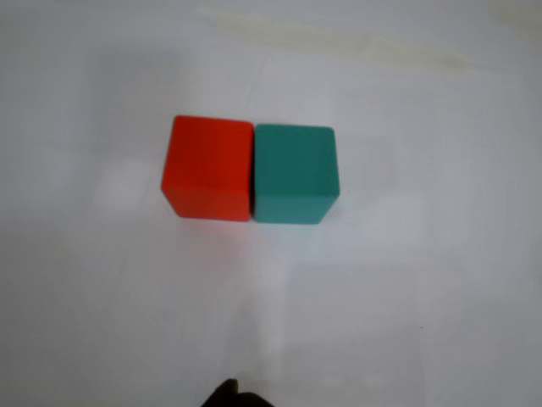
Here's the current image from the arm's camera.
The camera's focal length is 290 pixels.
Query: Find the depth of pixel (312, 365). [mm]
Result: 146
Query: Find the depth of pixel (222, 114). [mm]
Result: 198
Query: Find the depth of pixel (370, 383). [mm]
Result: 145
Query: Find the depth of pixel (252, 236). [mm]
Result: 169
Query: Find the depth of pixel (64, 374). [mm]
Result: 140
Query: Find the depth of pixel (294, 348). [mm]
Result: 149
